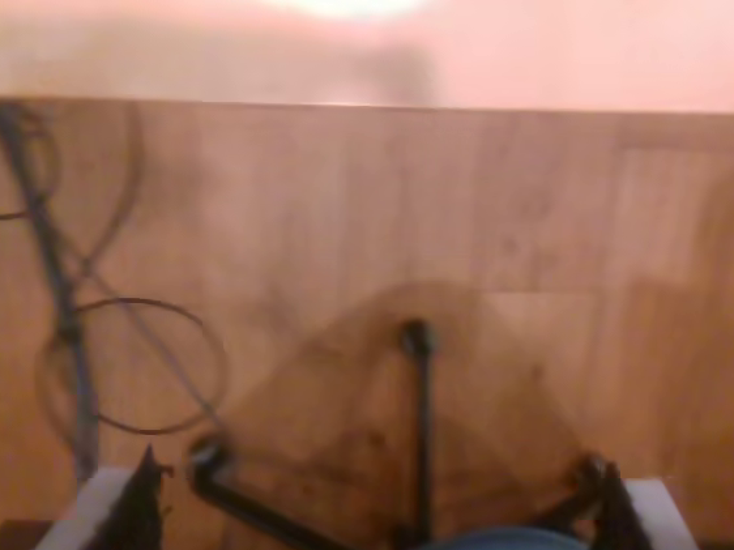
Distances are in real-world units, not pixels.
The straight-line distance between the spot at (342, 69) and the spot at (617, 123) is 37.4cm.
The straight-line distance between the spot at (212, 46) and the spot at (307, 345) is 40.5cm.
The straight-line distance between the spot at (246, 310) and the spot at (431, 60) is 38.8cm.
